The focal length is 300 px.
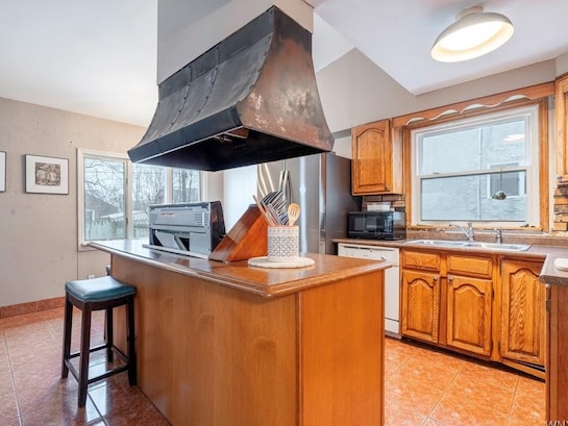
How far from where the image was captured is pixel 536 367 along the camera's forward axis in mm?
2095

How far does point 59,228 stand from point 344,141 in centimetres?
376

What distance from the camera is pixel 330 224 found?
3.12 metres

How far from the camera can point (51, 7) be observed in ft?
6.90

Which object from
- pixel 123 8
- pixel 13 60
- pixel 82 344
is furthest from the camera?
pixel 13 60

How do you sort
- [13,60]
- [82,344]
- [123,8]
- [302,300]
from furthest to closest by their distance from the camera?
1. [13,60]
2. [123,8]
3. [82,344]
4. [302,300]

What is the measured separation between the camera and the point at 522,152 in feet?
8.90

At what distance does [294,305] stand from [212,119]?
3.13ft

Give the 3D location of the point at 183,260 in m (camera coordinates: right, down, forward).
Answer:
(-0.51, 0.24, 1.48)

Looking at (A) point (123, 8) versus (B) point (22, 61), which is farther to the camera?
(B) point (22, 61)

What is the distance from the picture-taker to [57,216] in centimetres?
362

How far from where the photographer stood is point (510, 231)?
271 centimetres

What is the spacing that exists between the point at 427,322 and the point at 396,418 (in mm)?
1074

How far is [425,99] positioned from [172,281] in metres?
2.92

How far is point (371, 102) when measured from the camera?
3.42 m

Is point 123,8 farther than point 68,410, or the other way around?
point 123,8

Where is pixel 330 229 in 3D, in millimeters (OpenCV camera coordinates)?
(485, 177, 3115)

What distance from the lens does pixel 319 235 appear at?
3.05 metres

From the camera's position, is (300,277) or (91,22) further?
(91,22)

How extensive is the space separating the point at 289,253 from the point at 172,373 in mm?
929

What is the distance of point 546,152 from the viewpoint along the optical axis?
255 cm

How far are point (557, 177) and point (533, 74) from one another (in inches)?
34.3

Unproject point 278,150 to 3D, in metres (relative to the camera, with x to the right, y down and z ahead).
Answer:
(-0.04, -0.44, 2.11)
